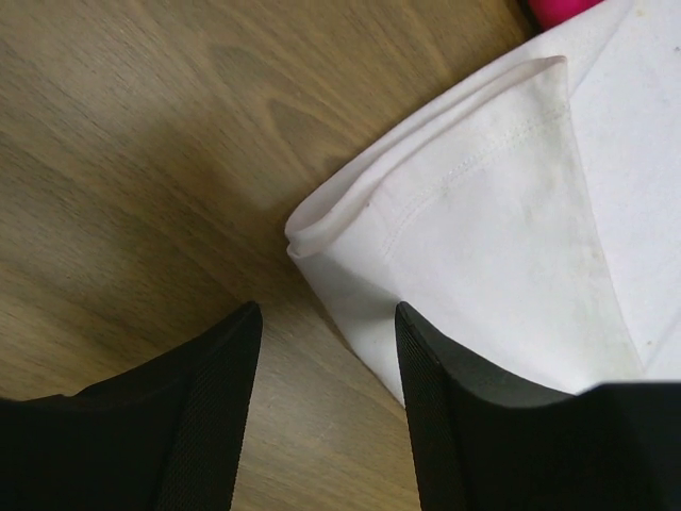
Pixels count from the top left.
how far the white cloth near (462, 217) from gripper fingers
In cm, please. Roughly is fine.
7 cm

